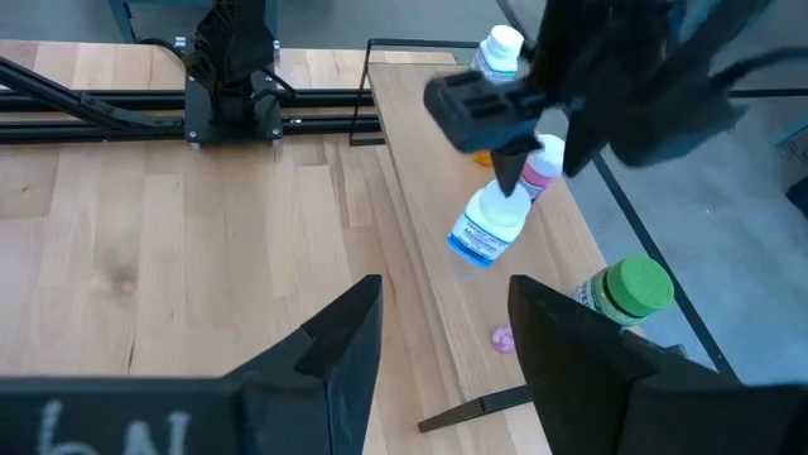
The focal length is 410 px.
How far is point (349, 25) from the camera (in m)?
1.99
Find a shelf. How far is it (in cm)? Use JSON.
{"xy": [417, 216], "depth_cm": 40.2}
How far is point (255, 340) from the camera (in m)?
0.45
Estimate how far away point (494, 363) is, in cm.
34.0
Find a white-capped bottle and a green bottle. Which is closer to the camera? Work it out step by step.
White-capped bottle: at (487, 226), depth ≈ 33.8 cm
Green bottle: at (621, 297), depth ≈ 29.9 cm
Compare the depths: 29.9 < 33.8
Answer: green bottle
